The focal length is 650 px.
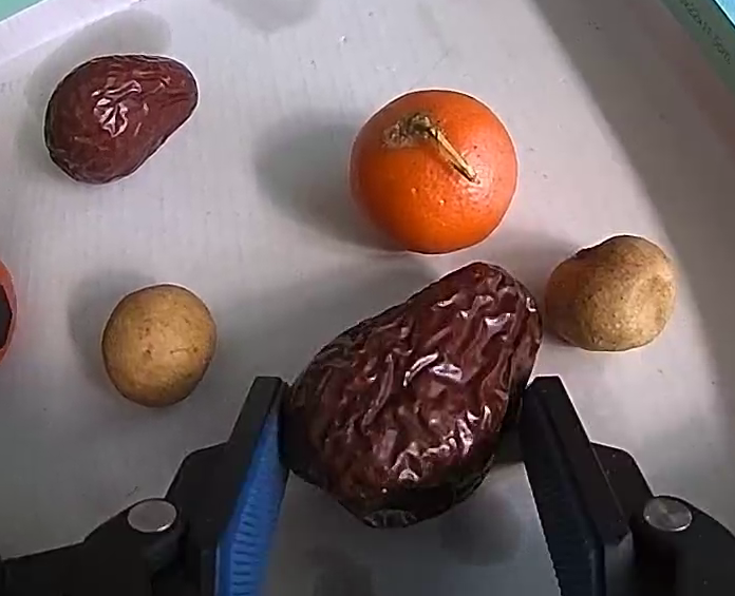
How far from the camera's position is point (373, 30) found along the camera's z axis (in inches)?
6.92

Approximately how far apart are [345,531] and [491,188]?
7.4 cm

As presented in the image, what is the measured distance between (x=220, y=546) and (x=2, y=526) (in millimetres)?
97

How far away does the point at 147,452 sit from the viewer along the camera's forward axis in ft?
0.451

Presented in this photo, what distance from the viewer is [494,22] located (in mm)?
169

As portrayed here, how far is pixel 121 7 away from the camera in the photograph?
206mm

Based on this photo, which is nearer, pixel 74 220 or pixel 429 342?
pixel 429 342

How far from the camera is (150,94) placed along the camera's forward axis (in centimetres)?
15.3

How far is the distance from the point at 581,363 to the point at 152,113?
11.9cm

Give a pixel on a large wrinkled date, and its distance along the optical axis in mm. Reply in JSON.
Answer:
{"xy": [418, 388], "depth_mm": 106}

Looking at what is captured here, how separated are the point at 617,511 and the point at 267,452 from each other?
0.177 feet

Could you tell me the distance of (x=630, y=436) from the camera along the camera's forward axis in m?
0.120

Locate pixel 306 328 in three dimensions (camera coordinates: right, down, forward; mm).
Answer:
(-13, 7, 142)

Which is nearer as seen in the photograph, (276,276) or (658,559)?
(658,559)

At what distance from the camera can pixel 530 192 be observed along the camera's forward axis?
0.475 ft

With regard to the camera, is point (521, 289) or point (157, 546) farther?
point (521, 289)

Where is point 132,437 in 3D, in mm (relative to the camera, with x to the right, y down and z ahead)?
(-54, 33, 140)

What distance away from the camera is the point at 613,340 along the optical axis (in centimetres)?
11.5
